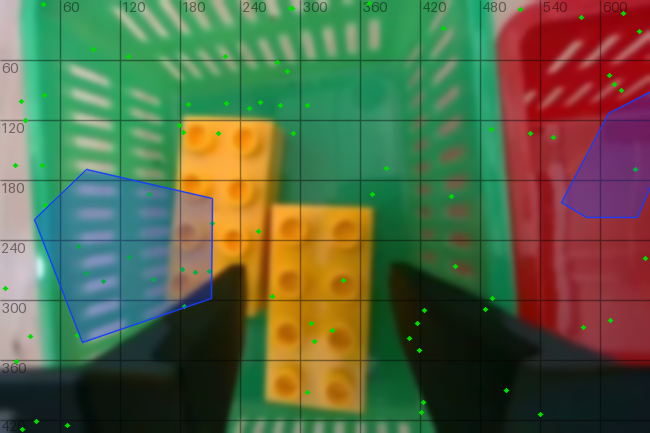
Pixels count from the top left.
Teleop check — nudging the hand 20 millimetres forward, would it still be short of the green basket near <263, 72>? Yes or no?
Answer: Yes
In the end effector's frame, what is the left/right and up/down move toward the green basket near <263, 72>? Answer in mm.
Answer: Left: 18 millimetres, up: 54 millimetres
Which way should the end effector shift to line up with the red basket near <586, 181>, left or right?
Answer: Right
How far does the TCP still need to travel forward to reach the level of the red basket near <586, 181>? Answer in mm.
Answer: 24 millimetres
